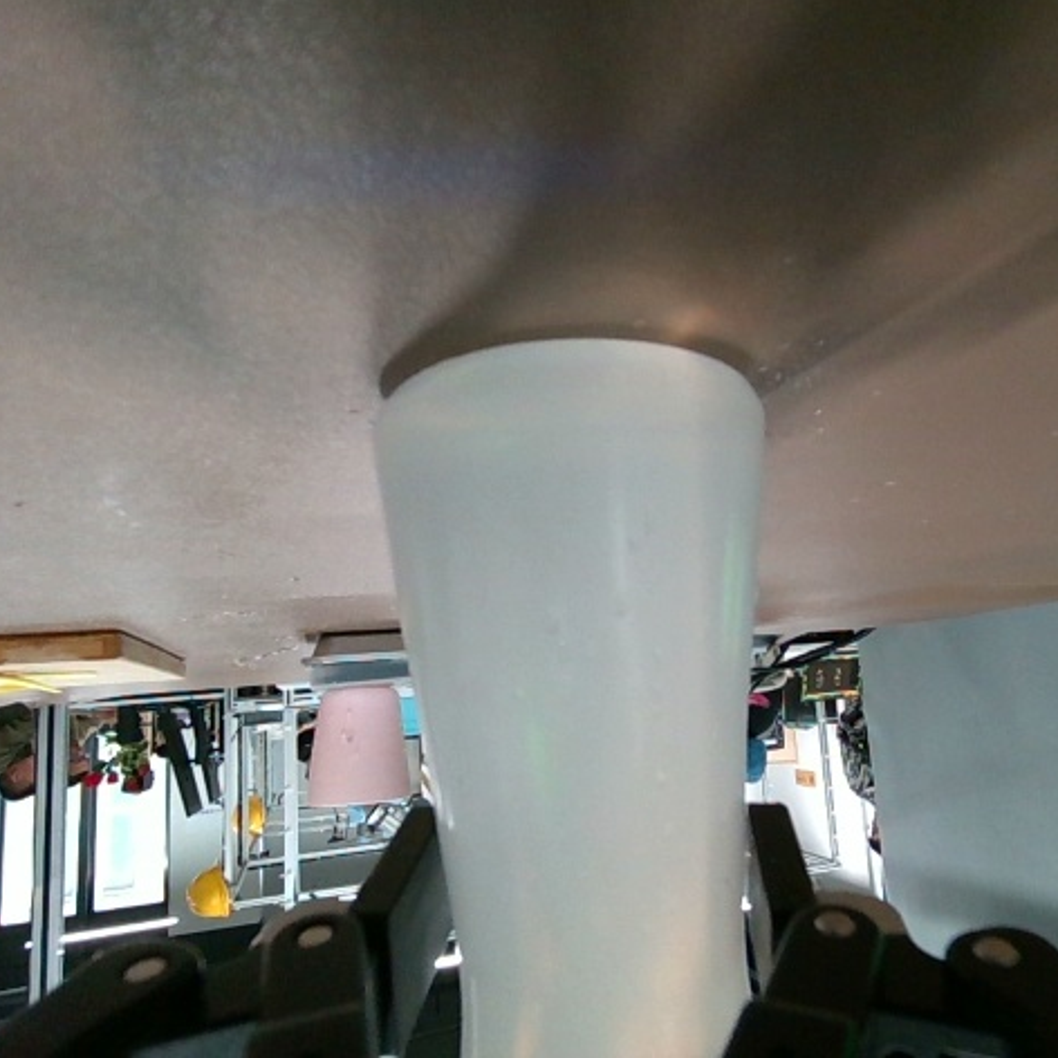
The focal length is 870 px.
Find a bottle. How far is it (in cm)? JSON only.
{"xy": [574, 633], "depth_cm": 12.2}
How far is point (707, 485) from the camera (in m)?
0.13
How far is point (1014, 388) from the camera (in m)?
0.18
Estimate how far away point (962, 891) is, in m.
1.88
